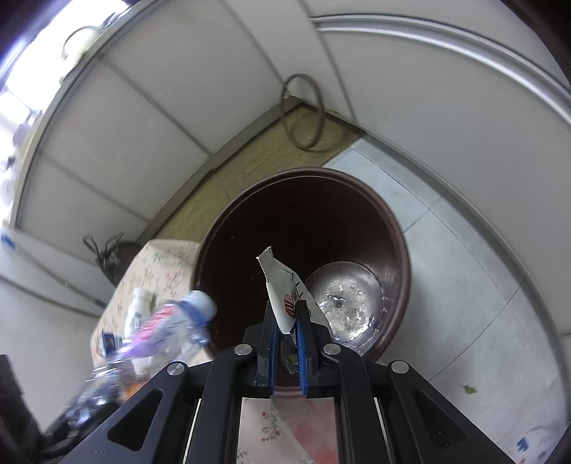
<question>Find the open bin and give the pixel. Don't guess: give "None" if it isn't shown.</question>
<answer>(303,221)</answer>
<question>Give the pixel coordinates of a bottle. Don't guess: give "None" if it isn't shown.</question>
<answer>(167,321)</answer>
